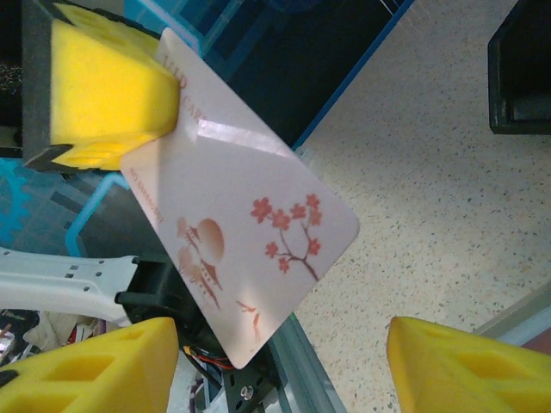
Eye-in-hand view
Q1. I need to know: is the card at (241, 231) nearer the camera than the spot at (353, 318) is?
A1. Yes.

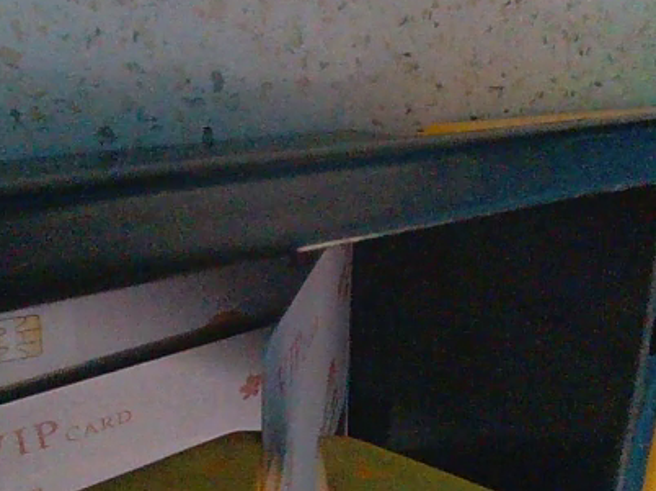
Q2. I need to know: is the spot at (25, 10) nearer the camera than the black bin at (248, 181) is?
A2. No.

